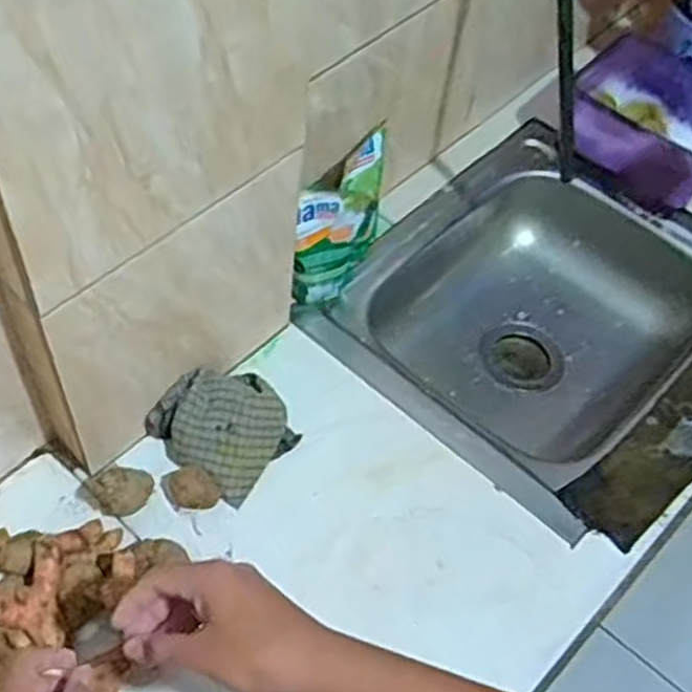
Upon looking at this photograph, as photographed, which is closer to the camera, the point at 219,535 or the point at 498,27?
the point at 219,535

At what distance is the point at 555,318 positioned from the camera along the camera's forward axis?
1136mm

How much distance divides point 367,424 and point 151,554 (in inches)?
10.70

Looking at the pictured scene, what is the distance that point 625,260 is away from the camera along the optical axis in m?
1.128

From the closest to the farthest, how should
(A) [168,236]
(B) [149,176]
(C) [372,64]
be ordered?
1. (B) [149,176]
2. (A) [168,236]
3. (C) [372,64]

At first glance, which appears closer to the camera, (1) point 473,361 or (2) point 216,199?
(2) point 216,199

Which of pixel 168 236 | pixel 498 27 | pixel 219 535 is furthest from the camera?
pixel 498 27

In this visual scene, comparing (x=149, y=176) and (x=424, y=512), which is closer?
(x=149, y=176)

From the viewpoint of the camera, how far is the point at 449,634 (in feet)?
2.516

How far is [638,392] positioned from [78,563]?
650 mm

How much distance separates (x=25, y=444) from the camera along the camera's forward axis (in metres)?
0.781

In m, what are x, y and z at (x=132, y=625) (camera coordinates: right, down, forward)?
(-0.150, 0.197, 0.547)

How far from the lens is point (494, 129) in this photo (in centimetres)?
115.2

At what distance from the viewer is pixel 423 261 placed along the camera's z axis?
3.690 feet

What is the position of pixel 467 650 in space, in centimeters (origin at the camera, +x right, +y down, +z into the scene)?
(11.4, 29.0, 76.4)

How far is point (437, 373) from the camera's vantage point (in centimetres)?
109.2

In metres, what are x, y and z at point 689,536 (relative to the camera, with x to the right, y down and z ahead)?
(0.755, 0.430, 1.872)

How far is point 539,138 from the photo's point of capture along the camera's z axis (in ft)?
3.798

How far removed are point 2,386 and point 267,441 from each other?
0.264 meters

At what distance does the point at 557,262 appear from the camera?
1156 millimetres

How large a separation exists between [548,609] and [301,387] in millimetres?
334

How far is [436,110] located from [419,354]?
297mm

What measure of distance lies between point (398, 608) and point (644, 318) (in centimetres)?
55.0
